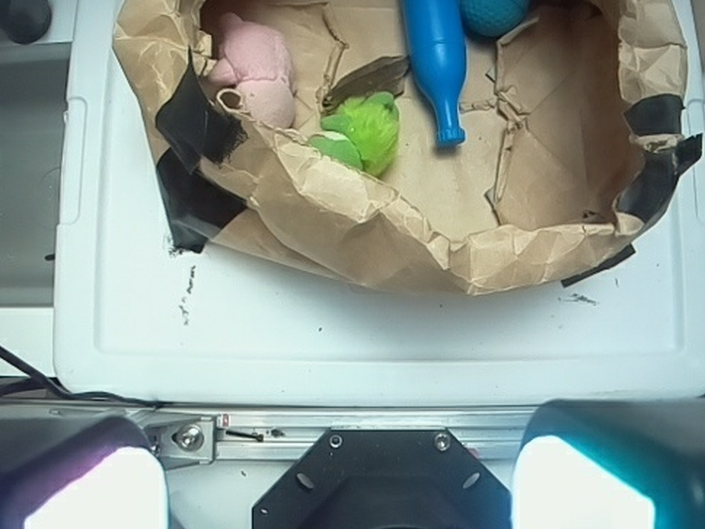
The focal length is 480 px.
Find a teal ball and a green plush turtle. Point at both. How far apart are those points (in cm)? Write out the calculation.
Teal ball: at (494, 0), depth: about 26.7 cm
Green plush turtle: at (367, 128), depth: about 25.8 cm
Gap in the image plane: about 10.8 cm
Depth gap = 26.7 - 25.8 = 0.9 cm
Straight-line distance = sqrt(gap in the image plane^2 + depth gap^2) = sqrt(10.8^2 + 0.9^2) = 10.8 cm
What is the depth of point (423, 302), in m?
0.286
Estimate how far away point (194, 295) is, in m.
0.291
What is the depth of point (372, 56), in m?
0.301
